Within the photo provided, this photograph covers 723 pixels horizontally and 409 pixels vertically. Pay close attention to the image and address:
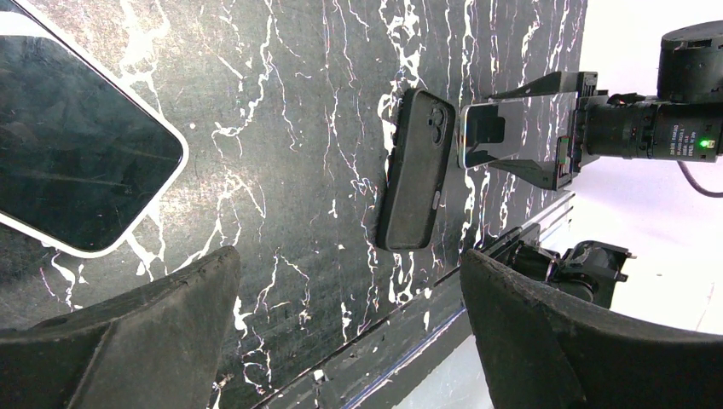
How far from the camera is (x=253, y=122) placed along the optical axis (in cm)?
22.9

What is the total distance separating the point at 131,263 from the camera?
195 mm

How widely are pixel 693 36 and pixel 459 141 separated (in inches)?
8.13

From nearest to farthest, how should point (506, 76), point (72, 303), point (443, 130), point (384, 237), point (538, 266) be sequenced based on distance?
point (72, 303), point (384, 237), point (443, 130), point (506, 76), point (538, 266)

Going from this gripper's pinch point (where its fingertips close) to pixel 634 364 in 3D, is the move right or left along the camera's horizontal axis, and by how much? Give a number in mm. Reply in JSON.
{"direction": "right", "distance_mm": 45}

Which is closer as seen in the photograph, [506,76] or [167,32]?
[167,32]

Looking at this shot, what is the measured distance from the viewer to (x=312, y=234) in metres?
0.282

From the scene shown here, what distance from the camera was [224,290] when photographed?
130mm

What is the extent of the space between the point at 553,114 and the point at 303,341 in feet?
1.791

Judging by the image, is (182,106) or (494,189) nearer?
(182,106)

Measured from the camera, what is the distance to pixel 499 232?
0.537m

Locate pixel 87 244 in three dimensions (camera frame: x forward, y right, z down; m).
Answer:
(0.169, -0.124, 0.017)

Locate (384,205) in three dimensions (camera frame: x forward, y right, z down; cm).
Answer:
(33.7, 2.7, -0.2)

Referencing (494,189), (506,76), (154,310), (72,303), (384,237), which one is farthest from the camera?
(494,189)

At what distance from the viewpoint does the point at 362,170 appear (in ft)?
1.012

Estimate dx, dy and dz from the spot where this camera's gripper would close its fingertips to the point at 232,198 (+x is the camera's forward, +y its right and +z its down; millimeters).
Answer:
(80, -74, -23)

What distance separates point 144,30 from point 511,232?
53.5 cm

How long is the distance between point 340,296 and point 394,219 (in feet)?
0.284

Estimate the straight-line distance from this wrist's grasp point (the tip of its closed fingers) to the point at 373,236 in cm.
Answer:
18.6

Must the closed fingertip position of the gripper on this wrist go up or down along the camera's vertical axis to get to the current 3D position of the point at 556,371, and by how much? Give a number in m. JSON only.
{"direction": "down", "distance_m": 0.017}

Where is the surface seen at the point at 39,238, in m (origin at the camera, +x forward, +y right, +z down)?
(0.156, -0.136, 0.013)

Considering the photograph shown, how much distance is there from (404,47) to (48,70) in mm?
250

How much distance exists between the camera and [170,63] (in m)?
0.189

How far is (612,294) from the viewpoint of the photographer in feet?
1.488

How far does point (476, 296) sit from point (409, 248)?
0.805 feet

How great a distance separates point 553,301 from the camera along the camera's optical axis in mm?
88

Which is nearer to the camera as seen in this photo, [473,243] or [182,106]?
[182,106]
